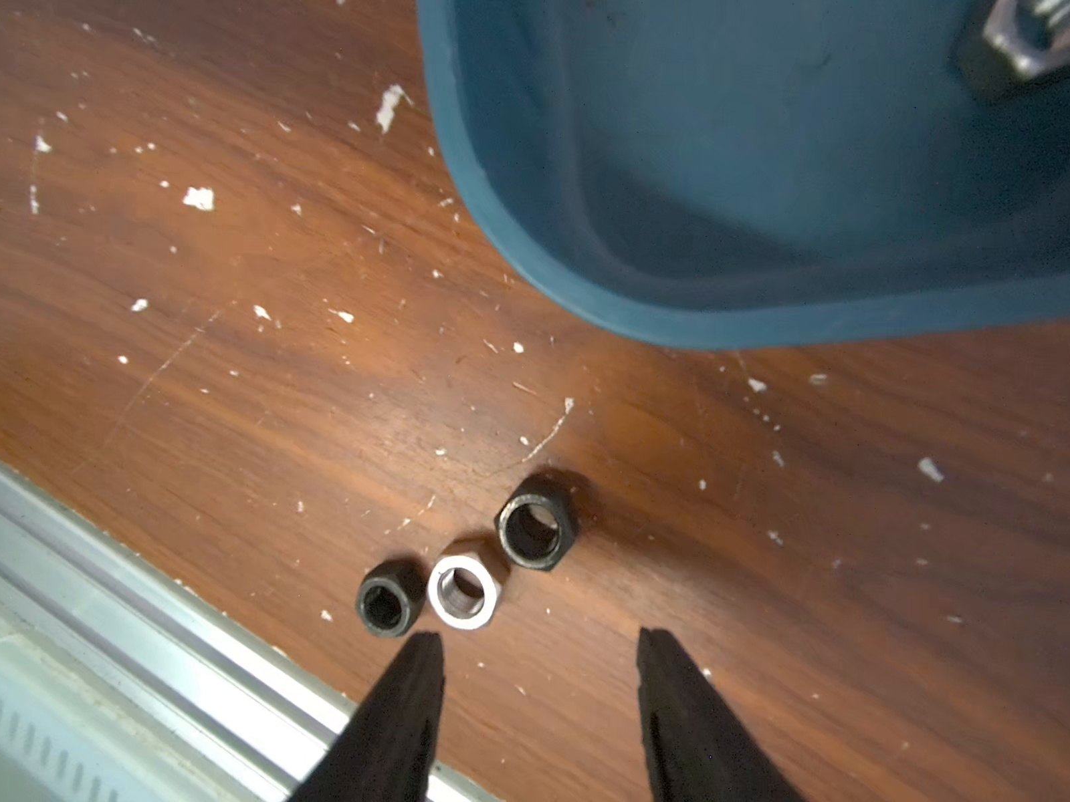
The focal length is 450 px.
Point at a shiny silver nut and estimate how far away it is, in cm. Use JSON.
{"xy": [471, 572], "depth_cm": 15.8}
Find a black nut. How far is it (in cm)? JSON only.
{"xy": [390, 591], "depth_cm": 16.5}
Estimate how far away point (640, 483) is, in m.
0.14
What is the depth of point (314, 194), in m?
0.16
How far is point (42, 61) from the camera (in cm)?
19.1
